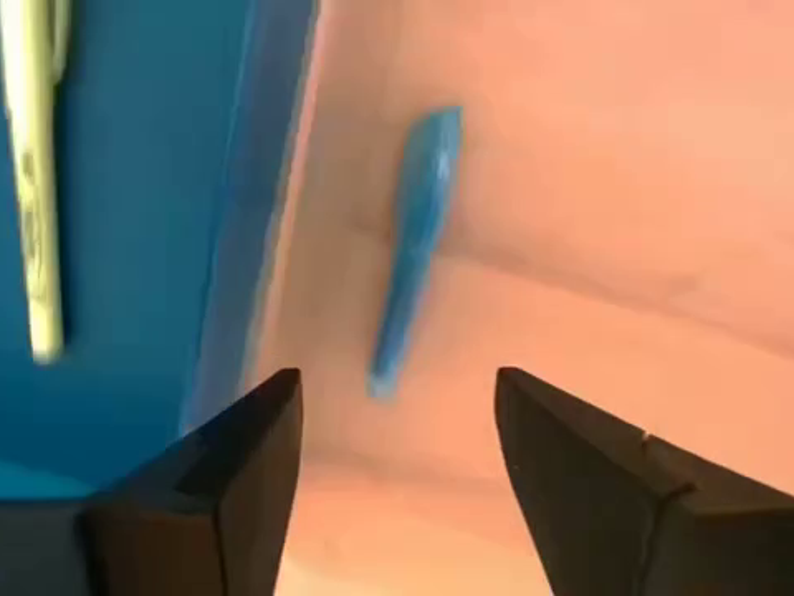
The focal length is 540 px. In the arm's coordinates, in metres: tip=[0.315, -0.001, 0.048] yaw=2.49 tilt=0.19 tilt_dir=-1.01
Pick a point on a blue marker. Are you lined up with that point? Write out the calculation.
Blue marker: at (409, 249)
Spot straight below the gripper: (423, 311)
Offset right in the image ≈ -0.005 m
Offset up in the image ≈ 0.020 m
Image right, in the arm's axes = (cos(yaw), sin(yaw)) = (cos(2.49), sin(2.49)) = (-0.795, 0.606)
Image up, in the arm's axes = (-sin(yaw), cos(yaw)) = (-0.606, -0.795)
Move = offset right · image right + offset up · image up = -0.005 · (-0.795, 0.606) + 0.020 · (-0.606, -0.795) = (-0.008, -0.019) m
New position = tip + move = (0.315, -0.001) + (-0.008, -0.019) = (0.307, -0.020) m
Distance to move = √((-0.008)² + (-0.019)²) = 0.021 m
Lined up (within 0.02 m)? 0.021 ≥ 0.02, so no
